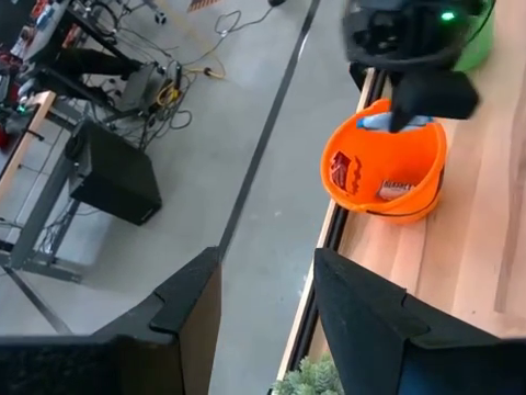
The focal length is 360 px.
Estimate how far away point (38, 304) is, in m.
3.149
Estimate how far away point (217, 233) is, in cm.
206.2
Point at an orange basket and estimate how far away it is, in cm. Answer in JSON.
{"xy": [382, 166], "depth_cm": 58.7}
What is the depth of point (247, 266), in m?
1.815
